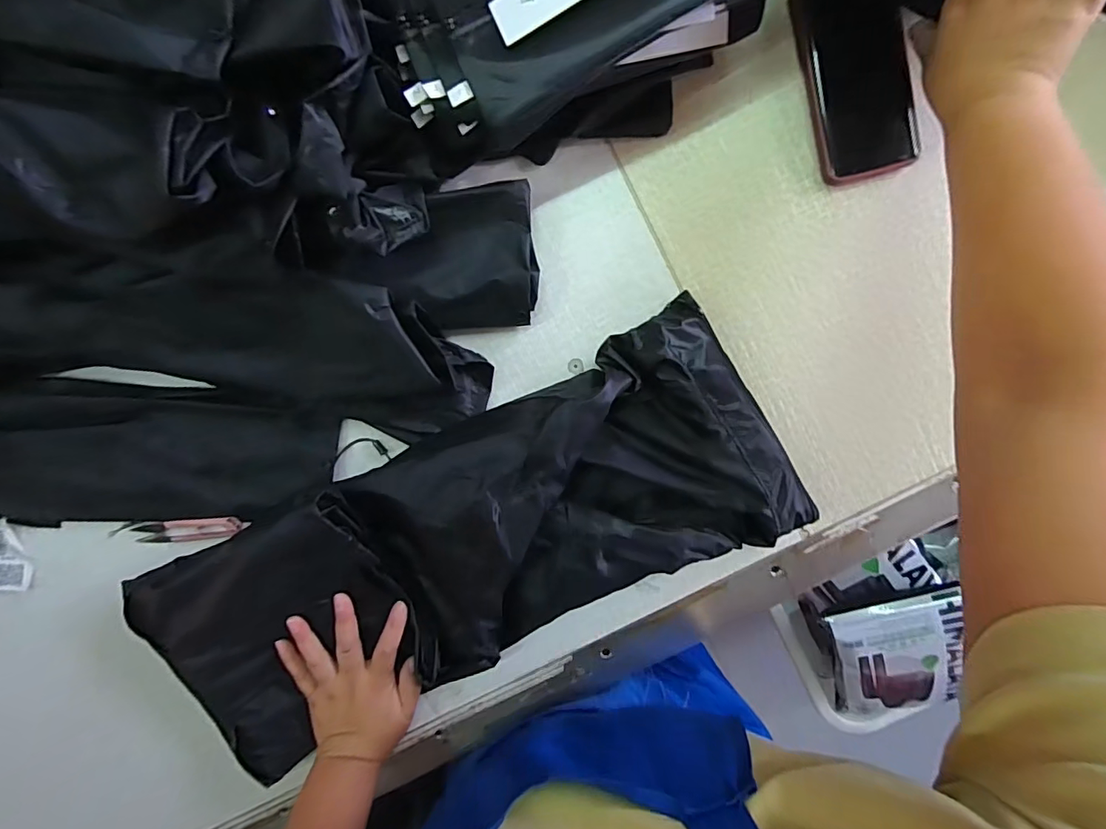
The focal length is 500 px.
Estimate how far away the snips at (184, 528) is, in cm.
47.0
